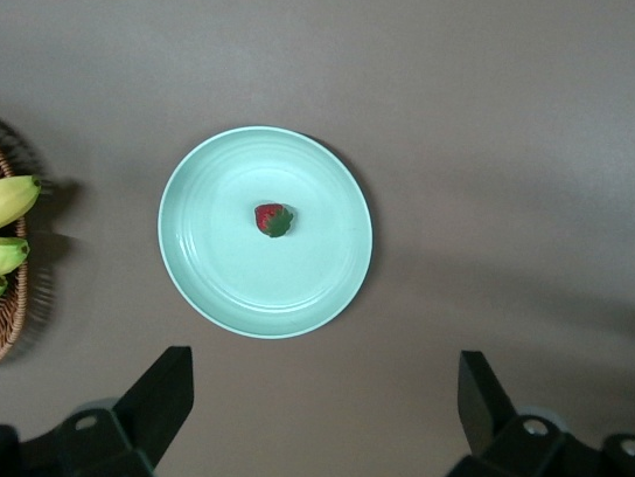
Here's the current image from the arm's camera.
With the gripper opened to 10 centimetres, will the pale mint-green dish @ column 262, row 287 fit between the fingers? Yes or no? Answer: No
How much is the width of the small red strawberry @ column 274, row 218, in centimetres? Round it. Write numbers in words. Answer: Three centimetres
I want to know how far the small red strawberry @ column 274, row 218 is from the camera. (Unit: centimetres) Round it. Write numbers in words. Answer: Forty centimetres
